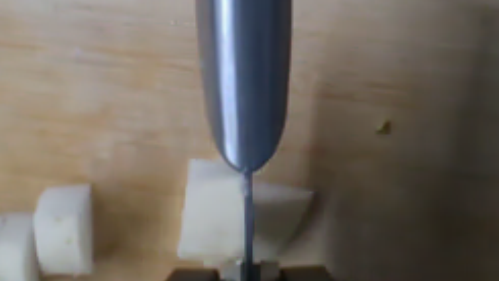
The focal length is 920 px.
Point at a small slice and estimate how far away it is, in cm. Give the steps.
Pixel: (64, 210)
Edge pixels: (61, 189), (64, 274)
Size in pixels = √((64 − 61)² + (274 − 189)²) = 85 px
True size ≈ 2.6 cm
Distance from the camera = focal length × true size ÷ size in pixels = 920 × 2.6 ÷ 85 = 28.1 cm
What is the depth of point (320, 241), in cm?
29.9
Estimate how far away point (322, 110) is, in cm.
29.6
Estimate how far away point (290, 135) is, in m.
0.297
